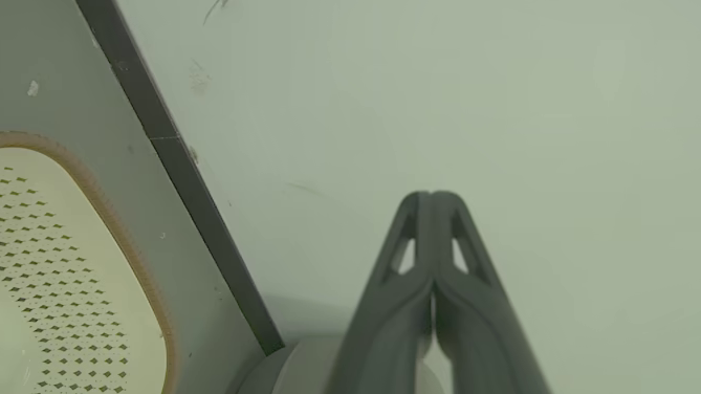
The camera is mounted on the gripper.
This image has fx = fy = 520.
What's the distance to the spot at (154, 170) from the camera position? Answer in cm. 71.4 cm
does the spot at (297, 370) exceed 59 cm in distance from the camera Yes
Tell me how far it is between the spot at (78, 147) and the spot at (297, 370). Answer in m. 0.406 m
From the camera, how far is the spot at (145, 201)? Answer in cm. 69.8 cm
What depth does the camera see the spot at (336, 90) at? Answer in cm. 59.0 cm
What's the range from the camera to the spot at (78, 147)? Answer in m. 0.604 m
